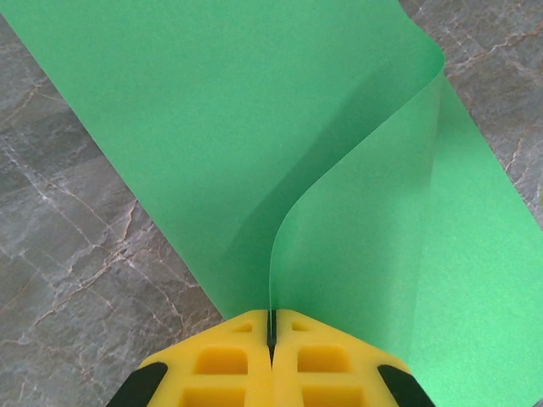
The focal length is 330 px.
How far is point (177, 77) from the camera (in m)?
0.091
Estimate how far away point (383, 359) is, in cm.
6.5
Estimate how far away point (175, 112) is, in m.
0.092
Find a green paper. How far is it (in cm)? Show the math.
Position in the image: (294, 140)
Opposite edges: (186, 260), (441, 73)
Apparent size = √((441 - 186)² + (260 - 73)²) = 316 px
Real size ≈ 9.4 cm
Distance from the camera = focal length × real size / apparent size = 330 × 9.4 / 316 = 9.8 cm
